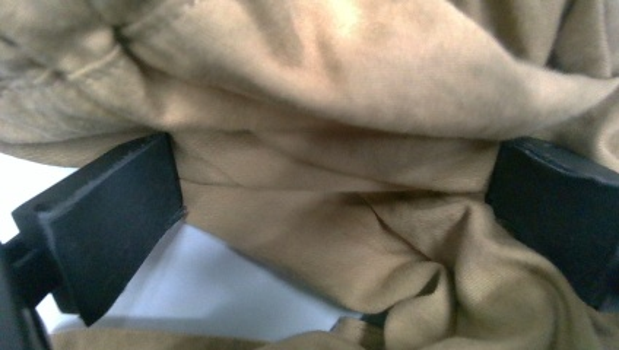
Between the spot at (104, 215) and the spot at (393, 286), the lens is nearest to the spot at (104, 215).
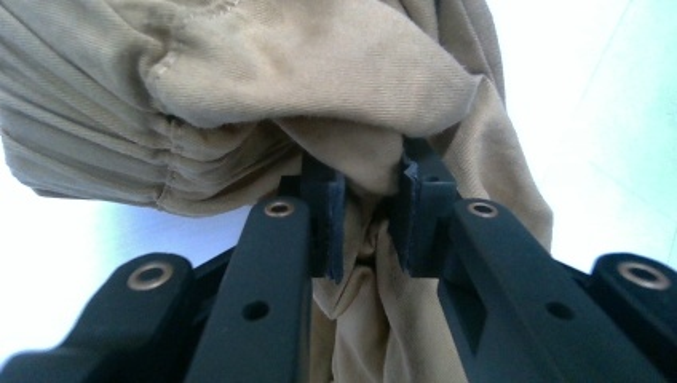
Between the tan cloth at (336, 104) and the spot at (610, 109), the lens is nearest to the tan cloth at (336, 104).
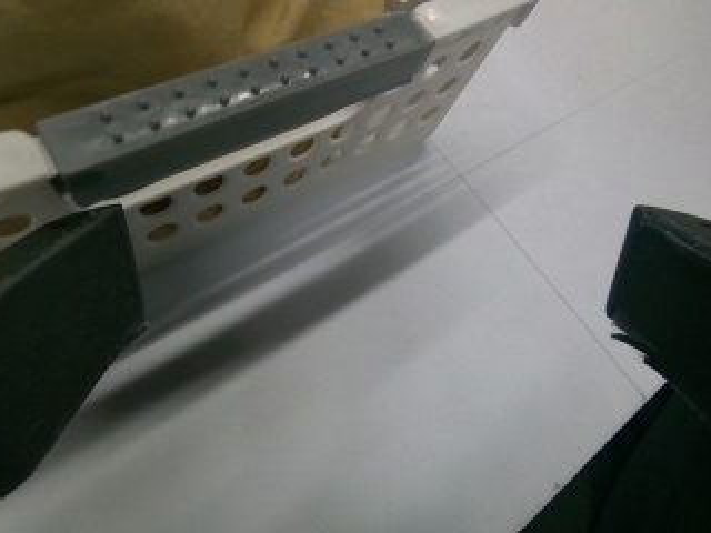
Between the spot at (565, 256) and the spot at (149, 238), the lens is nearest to the spot at (149, 238).
